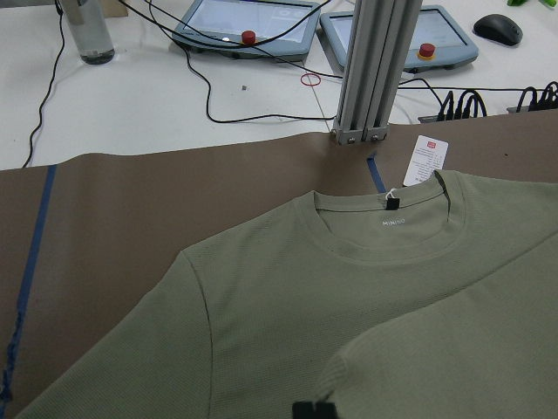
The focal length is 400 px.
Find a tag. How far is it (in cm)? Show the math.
Position in the image: (429, 153)
Endpoints: (410, 159), (440, 169)
Size in the image = sqrt((440 - 410)^2 + (169 - 159)^2) = 32 px
Real size: about 3.9 cm
Depth = focal length * real size / size in the image = 400 * 3.9 / 32 = 48.8 cm
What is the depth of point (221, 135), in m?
0.708
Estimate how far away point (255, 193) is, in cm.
48.5
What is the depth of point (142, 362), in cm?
35.8
